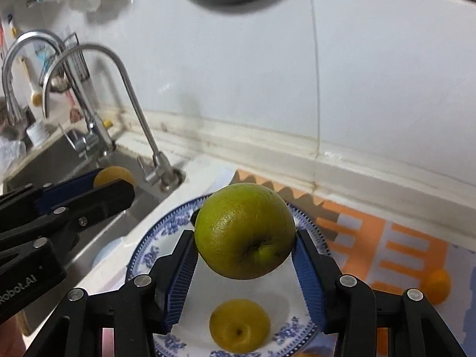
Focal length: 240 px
For a two-finger grasp, how wide is the yellow citrus fruit at 244,235? A rough figure will do.
=> about 4cm
Guess how far the plate at 190,349 is from the lens. A rough figure will do.
=> about 16cm
How far away does the small yellow fruit at 240,324 sit from the point where this was shot? A rough figure will do.
=> about 15cm
